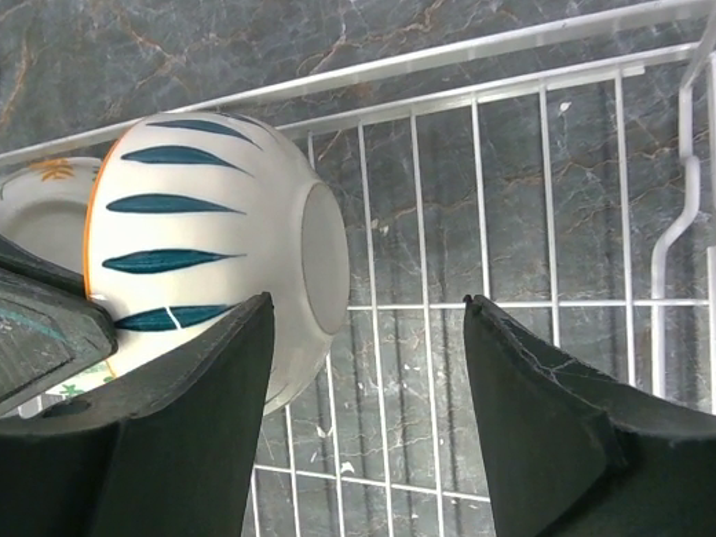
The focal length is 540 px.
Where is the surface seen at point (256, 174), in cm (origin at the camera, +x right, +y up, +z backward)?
(-3.0, 2.8, -15.7)

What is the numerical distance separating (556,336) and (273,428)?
7.24 inches

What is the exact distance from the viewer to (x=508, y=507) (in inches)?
4.01

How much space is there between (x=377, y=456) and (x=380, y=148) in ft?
0.562

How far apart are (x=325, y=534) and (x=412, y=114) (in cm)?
25.1

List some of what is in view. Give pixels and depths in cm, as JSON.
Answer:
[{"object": "teal-striped bowl", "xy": [209, 237], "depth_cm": 14.7}]

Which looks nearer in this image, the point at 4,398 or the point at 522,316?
the point at 4,398

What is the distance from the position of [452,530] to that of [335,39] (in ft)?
0.894

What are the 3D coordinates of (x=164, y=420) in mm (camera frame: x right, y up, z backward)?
(-26, -20, -73)

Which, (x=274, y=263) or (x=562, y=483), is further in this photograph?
(x=274, y=263)

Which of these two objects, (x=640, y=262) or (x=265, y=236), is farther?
(x=640, y=262)

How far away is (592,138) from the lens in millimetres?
234

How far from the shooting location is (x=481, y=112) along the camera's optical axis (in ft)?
0.840

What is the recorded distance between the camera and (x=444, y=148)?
26.7 centimetres

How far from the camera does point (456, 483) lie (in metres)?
0.286

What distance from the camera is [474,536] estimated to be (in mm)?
284

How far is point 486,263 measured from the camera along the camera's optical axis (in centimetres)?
26.4

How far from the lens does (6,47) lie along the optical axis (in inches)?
16.61
